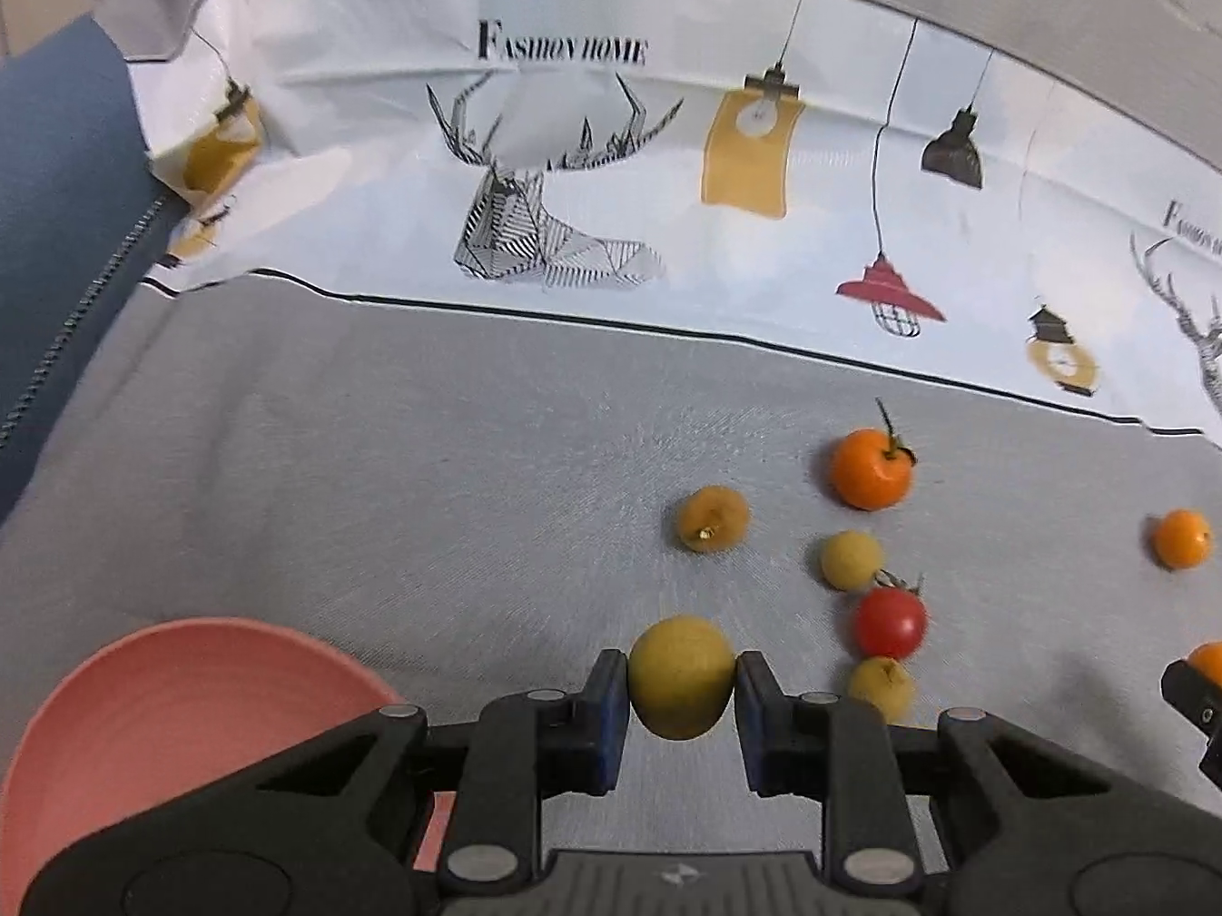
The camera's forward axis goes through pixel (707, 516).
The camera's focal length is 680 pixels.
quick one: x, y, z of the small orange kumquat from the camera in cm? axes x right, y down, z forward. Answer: (30.1, 2.1, 33.0)
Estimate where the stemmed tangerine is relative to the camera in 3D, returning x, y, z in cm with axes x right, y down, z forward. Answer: (8.5, -1.7, 30.1)
